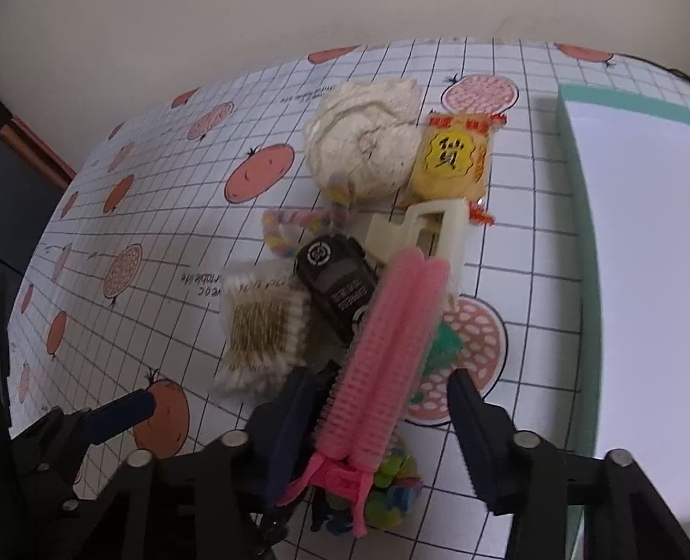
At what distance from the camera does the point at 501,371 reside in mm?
148

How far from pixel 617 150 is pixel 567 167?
0.079 meters

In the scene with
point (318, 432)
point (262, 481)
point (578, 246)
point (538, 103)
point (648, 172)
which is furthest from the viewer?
point (538, 103)

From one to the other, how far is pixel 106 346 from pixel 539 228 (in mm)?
309

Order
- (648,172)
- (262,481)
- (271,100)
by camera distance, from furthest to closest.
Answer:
(271,100)
(648,172)
(262,481)

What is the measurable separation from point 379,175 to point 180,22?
546 mm

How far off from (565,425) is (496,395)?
4.1 cm

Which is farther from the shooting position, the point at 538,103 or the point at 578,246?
the point at 538,103

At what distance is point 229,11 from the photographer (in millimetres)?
396

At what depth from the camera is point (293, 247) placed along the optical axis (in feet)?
0.690

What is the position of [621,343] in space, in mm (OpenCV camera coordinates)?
(152, 36, 138)

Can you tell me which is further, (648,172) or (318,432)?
(648,172)

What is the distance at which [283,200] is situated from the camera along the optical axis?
23.8cm

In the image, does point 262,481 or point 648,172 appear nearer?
point 262,481

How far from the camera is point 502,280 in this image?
176mm

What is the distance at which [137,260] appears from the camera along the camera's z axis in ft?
0.764

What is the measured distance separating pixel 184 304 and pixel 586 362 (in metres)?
0.239

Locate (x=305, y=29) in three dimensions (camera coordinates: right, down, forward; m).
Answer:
(-0.067, -0.369, 0.395)

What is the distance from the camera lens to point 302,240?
8.38 inches

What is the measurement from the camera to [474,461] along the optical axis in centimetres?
7.7

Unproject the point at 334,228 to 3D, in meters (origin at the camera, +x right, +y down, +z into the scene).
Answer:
(-0.007, -0.033, 0.215)

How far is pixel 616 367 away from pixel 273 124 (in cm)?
34.4

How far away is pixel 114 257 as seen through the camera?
0.793 feet
